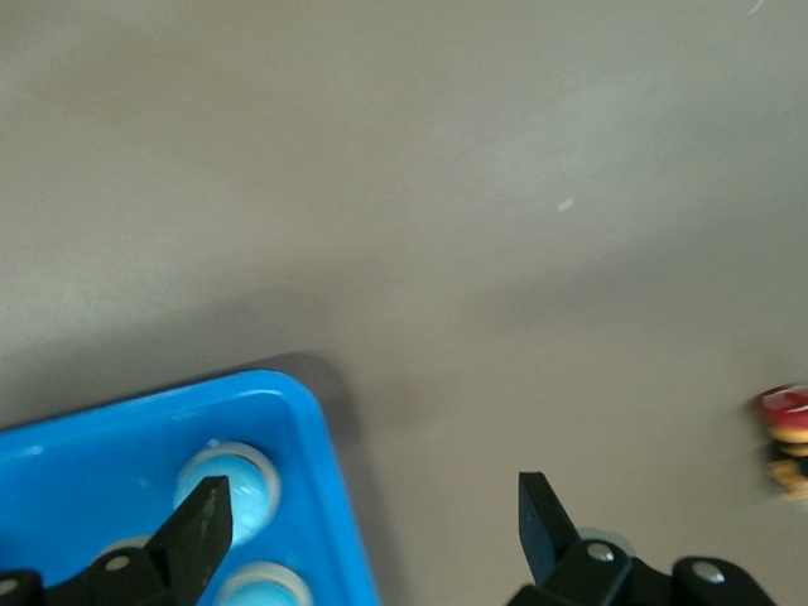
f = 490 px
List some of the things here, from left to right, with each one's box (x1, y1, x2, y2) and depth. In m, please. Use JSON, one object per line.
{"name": "blue plastic tray", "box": [0, 371, 379, 606], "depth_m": 0.329}
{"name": "light blue round object", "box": [174, 443, 280, 547], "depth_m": 0.300}

